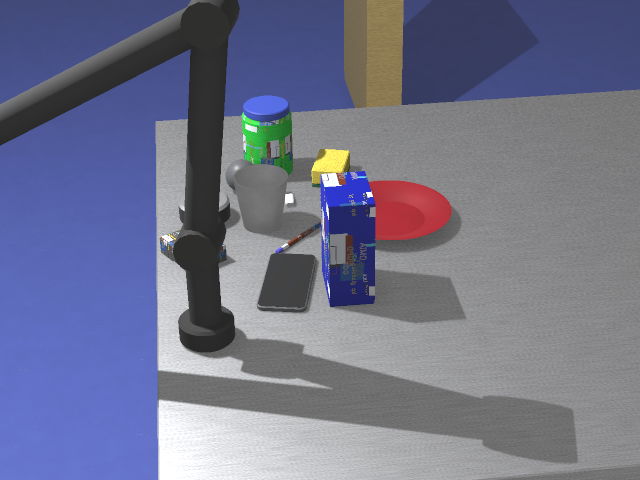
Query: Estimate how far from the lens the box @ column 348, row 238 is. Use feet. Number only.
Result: 5.5
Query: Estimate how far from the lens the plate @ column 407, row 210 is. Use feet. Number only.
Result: 6.5
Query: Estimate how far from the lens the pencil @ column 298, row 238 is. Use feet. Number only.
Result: 6.2
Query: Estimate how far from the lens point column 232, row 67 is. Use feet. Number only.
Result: 14.4
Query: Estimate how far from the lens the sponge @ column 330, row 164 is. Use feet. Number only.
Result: 6.8
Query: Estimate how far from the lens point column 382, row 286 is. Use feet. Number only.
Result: 5.9
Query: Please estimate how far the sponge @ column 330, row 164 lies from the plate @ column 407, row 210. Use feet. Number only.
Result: 0.6
